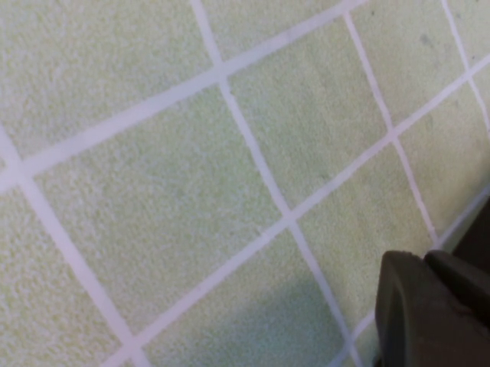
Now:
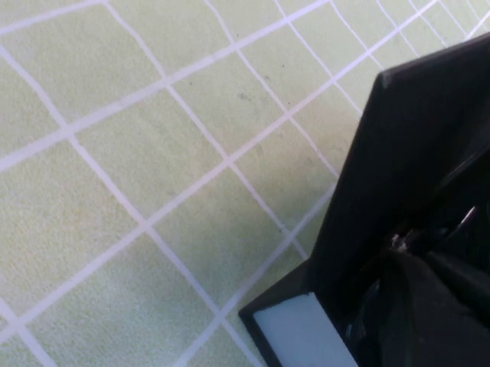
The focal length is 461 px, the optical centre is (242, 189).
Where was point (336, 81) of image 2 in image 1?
out of view
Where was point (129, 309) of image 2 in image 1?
[256, 328]
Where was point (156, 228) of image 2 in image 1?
[300, 223]
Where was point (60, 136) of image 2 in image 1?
[209, 78]
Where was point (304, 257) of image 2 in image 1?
hidden
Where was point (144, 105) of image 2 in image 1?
[314, 40]
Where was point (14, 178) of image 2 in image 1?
[147, 137]
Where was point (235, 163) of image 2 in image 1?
[399, 138]
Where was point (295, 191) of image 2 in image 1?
[454, 183]
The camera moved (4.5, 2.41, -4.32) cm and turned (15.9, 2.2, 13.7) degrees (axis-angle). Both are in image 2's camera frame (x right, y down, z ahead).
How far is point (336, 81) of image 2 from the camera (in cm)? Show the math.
In image 1: out of view, so can't triangulate
Depth ≈ 24.8 cm
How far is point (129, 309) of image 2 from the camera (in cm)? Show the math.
In image 1: (256, 328)
Lens distortion: small
Without the rotation = (256, 328) rotated by (-15.9, -2.2, -13.7) degrees = (293, 476)
Parallax in y = 476 − 309 = 167 px
Pixels from centre = 476 − 189 = 287 px
Depth = (focal length × move down − pixels from centre × move ahead) ÷ parallax = (461 × 2.41 − 287 × (-4.32)) ÷ 167 = (1111.01 − (-1239.84)) ÷ 167 = 2350.85 ÷ 167 = 14.1 cm
